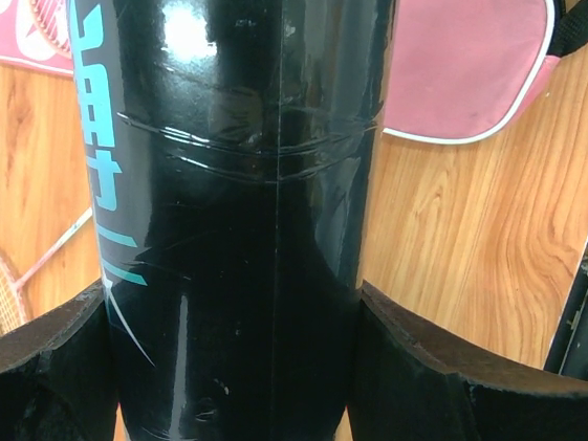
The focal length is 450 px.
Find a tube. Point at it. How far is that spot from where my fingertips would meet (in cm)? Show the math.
Where the fingertips would meet: at (236, 273), depth ≈ 14.9 cm
Tube: at (231, 56), depth ≈ 7.2 cm
Ahead = object depth - fingertip depth = 7.2 - 14.9 = -7.7 cm
Right of the fingertips ≈ 0.0 cm
Down from the fingertips ≈ -4.4 cm
Distance = √(ahead² + right² + down²) = √((-7.7)² + 0.0² + (-4.4)²) = 8.9 cm
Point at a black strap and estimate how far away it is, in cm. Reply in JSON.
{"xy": [583, 22], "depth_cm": 21.7}
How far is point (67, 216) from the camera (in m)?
0.50
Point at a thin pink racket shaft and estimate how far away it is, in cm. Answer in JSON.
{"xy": [61, 241], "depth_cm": 50.2}
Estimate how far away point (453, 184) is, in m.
0.28
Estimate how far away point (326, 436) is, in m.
0.11
